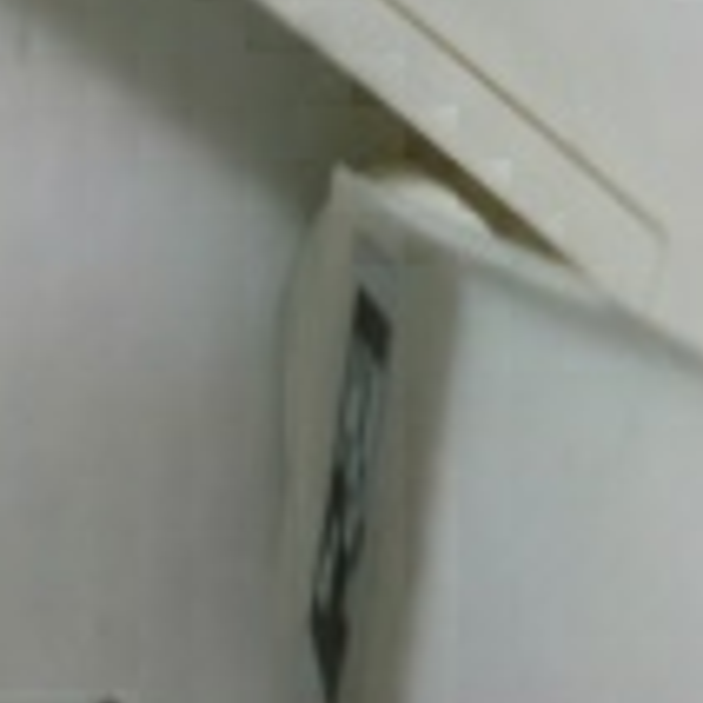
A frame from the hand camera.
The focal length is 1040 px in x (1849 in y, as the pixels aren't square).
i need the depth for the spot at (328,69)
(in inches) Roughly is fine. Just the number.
6
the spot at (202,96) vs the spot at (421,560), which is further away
spot at (202,96)
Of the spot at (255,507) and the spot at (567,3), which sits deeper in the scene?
spot at (255,507)
